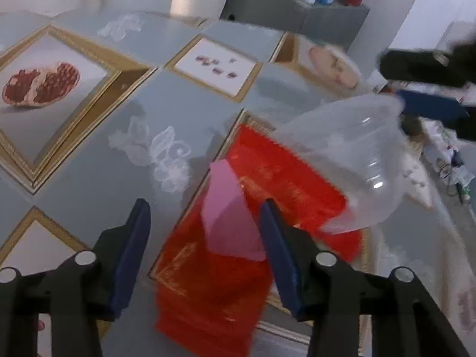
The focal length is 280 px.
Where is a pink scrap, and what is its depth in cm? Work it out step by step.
Location: (228, 224)
Edge pixels: (201, 222), (248, 208)
Span in the image = √((248 − 201)² + (222 − 208)²) = 49 px
Physical span ≈ 2.3 cm
Depth = focal length × physical span / span in the image = 280 × 2.3 / 49 = 13.1 cm
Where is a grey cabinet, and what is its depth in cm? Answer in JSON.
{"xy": [291, 14], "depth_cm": 67.4}
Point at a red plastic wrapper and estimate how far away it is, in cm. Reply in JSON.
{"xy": [224, 291], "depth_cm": 10.9}
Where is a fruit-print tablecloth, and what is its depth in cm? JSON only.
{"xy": [76, 171], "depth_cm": 14.2}
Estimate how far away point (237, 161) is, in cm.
13.4
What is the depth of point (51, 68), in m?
0.188
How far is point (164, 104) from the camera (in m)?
0.186
